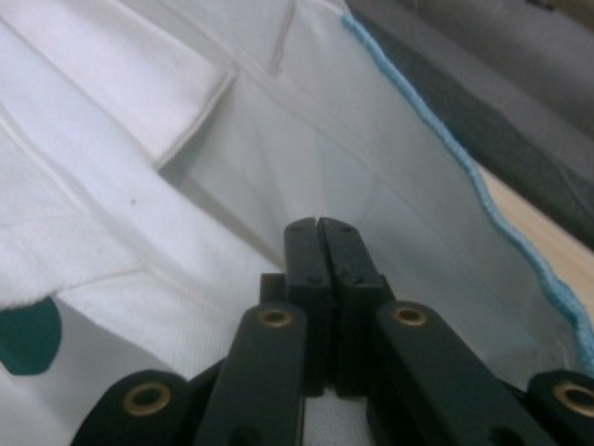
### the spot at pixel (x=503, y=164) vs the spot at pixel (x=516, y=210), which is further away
the spot at pixel (x=503, y=164)

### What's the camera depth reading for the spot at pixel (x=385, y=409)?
roughly 3 inches

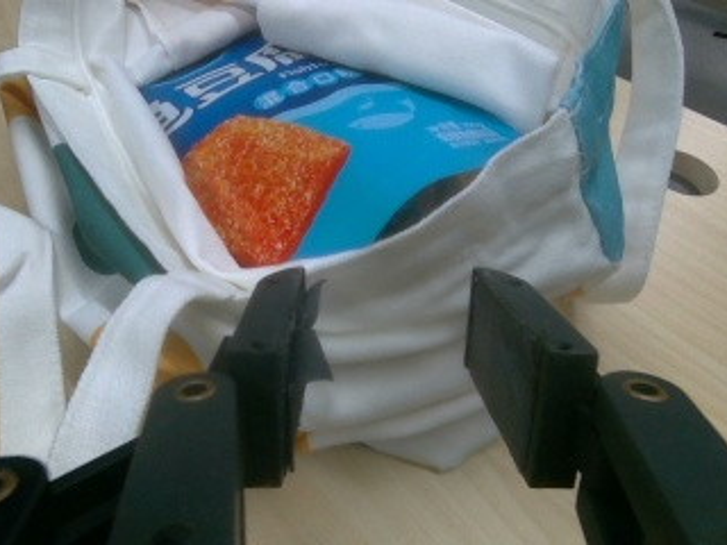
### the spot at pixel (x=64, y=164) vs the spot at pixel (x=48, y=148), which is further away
the spot at pixel (x=48, y=148)

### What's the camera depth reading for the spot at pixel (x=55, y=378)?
roughly 7 inches

